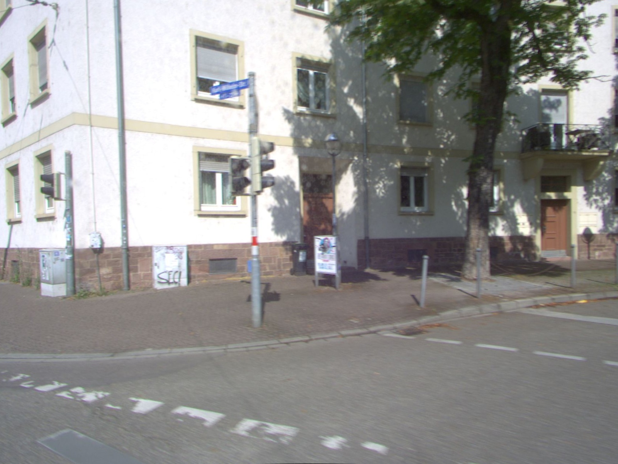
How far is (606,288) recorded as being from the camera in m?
8.92

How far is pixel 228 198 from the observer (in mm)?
11198

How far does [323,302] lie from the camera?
8004mm

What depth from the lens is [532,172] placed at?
46.4ft

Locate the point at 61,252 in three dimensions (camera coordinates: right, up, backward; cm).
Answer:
(-591, -48, -901)

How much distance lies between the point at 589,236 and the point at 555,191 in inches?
82.5

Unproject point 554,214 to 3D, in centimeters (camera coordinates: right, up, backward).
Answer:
(971, 65, -1503)

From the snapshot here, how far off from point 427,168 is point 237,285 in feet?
26.4

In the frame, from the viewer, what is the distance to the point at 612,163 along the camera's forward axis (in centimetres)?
1504

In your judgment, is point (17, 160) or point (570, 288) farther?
point (17, 160)

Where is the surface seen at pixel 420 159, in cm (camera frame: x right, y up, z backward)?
(390, 243, -1340)

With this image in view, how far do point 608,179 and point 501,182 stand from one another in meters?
4.56

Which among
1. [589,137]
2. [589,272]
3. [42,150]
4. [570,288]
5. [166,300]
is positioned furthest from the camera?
[589,137]

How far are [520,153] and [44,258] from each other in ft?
51.7

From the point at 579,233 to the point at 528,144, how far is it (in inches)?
155

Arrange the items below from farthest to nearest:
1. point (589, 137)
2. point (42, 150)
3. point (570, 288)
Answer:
point (589, 137), point (42, 150), point (570, 288)

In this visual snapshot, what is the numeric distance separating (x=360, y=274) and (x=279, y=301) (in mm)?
3930

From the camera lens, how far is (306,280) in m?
10.3

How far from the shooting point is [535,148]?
14.5m

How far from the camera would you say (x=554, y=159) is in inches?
578

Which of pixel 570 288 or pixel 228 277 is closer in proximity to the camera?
pixel 570 288

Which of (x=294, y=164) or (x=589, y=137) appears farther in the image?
(x=589, y=137)

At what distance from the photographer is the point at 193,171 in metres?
10.3
